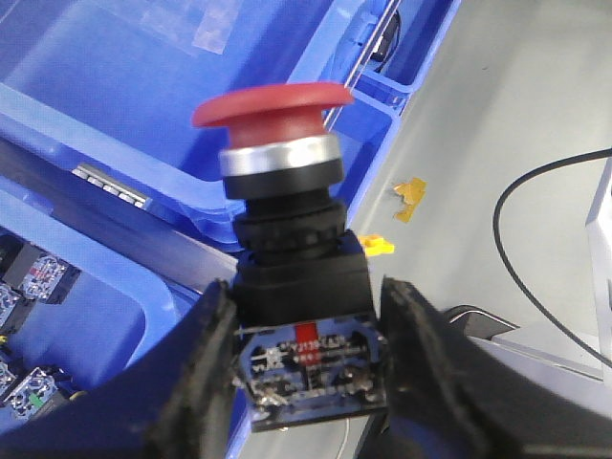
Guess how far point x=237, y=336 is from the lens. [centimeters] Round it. 11 centimeters
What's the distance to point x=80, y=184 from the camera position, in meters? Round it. 0.40 meters
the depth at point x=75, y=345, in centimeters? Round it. 37 centimeters
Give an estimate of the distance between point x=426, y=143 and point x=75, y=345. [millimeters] 1000 millimeters
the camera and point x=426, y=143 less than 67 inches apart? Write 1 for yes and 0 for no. 1
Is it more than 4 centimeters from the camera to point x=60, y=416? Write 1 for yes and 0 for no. 1
